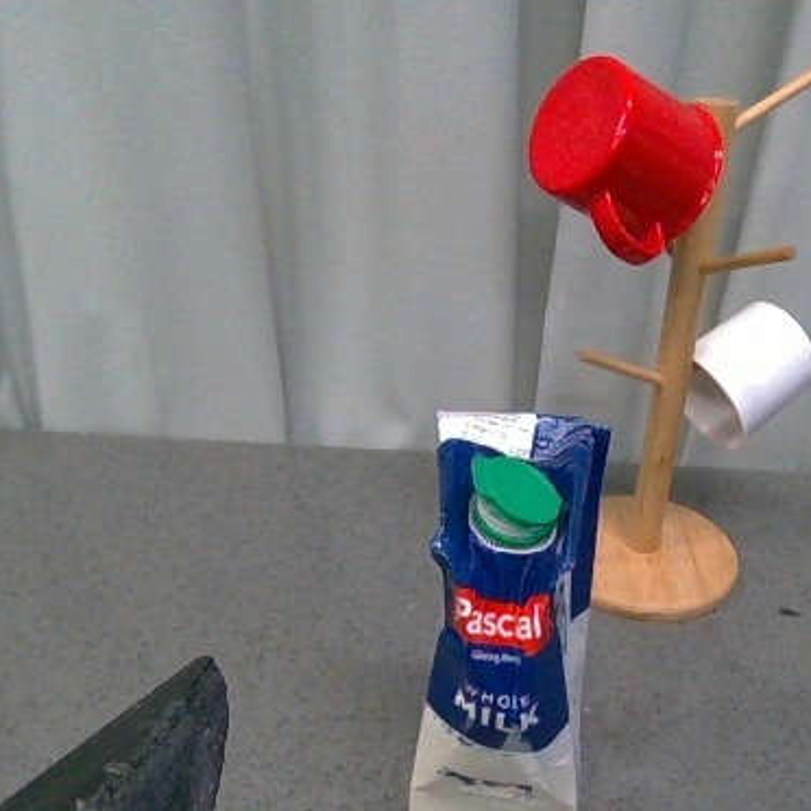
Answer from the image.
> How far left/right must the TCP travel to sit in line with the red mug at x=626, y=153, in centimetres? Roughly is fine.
Just about 5 cm to the right.
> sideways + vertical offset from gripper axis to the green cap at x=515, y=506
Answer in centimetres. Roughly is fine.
Shift 1 cm to the left and 7 cm down.
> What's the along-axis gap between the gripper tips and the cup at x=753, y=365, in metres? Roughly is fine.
0.41 m or so.
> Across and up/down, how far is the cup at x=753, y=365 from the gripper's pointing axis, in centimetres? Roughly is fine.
In gripper coordinates, pointing the fingers straight at the cup at x=753, y=365 calls for a shift of 14 cm to the right and 10 cm down.
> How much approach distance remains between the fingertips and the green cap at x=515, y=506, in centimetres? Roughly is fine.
I'd say 18 cm.
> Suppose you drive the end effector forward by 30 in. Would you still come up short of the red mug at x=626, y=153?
Nope.
